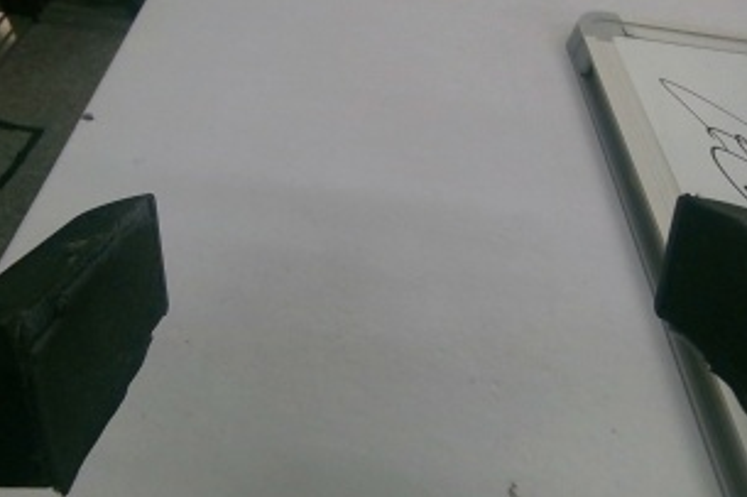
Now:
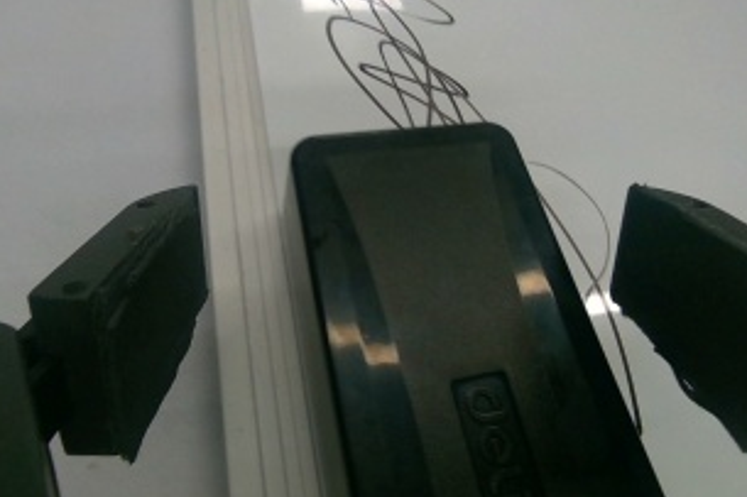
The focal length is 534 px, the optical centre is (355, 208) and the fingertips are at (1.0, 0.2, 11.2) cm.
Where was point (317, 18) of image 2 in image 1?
[702, 146]
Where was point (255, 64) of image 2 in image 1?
[672, 174]
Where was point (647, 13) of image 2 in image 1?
out of view
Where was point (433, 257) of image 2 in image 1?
out of view
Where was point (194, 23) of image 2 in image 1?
[625, 135]
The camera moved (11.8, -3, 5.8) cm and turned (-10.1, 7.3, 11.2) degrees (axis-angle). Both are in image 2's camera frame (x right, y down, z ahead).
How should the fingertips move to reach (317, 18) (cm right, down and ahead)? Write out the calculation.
Same point in image 1: (702, 146)
Lens distortion: small
Without the rotation = (702, 146) rotated by (10.1, -7.3, -11.2) degrees = (599, -3)
Disparity in x = 599 - 317 = 282 px
Pixels from centre = 599 - 355 = 244 px
Depth = (focal length * move right - pixels from centre * move ahead) / disparity = (534 * 11.8 - 244 * 5.8) / 282 = (6301.2 - 1415.2) / 282 = 4886 / 282 = 17.3 cm
Right of the camera = (x - centre x) * depth / focal length = (317 - 355) * 17.3 / 534 = -1.2 cm
Down from the camera = (y - centre y) * depth / focal length = (18 - 208) * 17.3 / 534 = -6.2 cm
Offset = (right, down, depth) - fingertips = (-1.2, -6.2, 17.3) - (1.0, 0.2, 11.2) = (-2.2, -6.4, 6.1) cm
Between the fingers? no
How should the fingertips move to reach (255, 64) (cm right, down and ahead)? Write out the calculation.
Same point in image 1: (672, 174)
Lens distortion: small
Without the rotation = (672, 174) rotated by (10.1, -7.3, -11.2) degrees = (575, 30)
Disparity in x = 575 - 255 = 320 px
Pixels from centre = 575 - 355 = 220 px
Depth = (focal length * move right - pixels from centre * move ahead) / disparity = (534 * 11.8 - 220 * 5.8) / 320 = (6301.2 - 1276) / 320 = 5025.2 / 320 = 15.7 cm
Right of the camera = (x - centre x) * depth / focal length = (255 - 355) * 15.7 / 534 = -2.9 cm
Down from the camera = (y - centre y) * depth / focal length = (64 - 208) * 15.7 / 534 = -4.2 cm
Offset = (right, down, depth) - fingertips = (-2.9, -4.2, 15.7) - (1.0, 0.2, 11.2) = (-3.9, -4.4, 4.5) cm
Between the fingers? no
